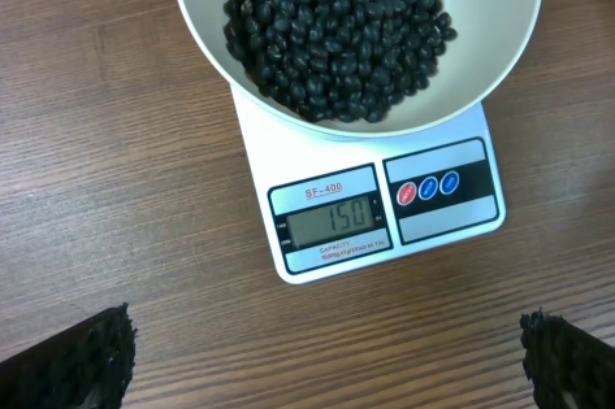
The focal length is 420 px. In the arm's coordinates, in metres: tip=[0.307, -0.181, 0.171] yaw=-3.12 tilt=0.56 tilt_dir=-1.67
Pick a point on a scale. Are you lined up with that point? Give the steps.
Scale: at (368, 199)
Spot straight below the gripper: (317, 267)
Gap right in the image: about 0.031 m
Gap up in the image: about 0.042 m
Image right, in the arm's axes = (cos(yaw), sin(yaw)) = (cos(-3.12), sin(-3.12)) = (-1.000, -0.022)
Image up, in the arm's axes = (-sin(yaw), cos(yaw)) = (0.022, -1.000)
Move = gap right * image right + gap up * image up = 0.031 * (-1.000, -0.022) + 0.042 * (0.022, -1.000) = (-0.030, -0.043) m
New position = tip + move = (0.307, -0.181) + (-0.030, -0.043) = (0.277, -0.224) m
Distance to move = sqrt((-0.030)^2 + (-0.043)^2) = 0.052 m
Lined up (within 0.02 m)? 0.052 >= 0.02, so no
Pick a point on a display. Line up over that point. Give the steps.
Display: at (321, 223)
Spot straight below the gripper: (317, 267)
Gap right in the image: about 0.003 m
Gap up in the image: about 0.027 m
Image right, in the arm's axes = (cos(yaw), sin(yaw)) = (cos(-3.12), sin(-3.12)) = (-1.000, -0.022)
Image up, in the arm's axes = (-sin(yaw), cos(yaw)) = (0.022, -1.000)
Move = gap right * image right + gap up * image up = 0.003 * (-1.000, -0.022) + 0.027 * (0.022, -1.000) = (-0.002, -0.027) m
New position = tip + move = (0.307, -0.181) + (-0.002, -0.027) = (0.305, -0.208) m
Distance to move = sqrt((-0.002)^2 + (-0.027)^2) = 0.027 m
Lined up before the move (within 0.02 m)? 0.027 >= 0.02, so no
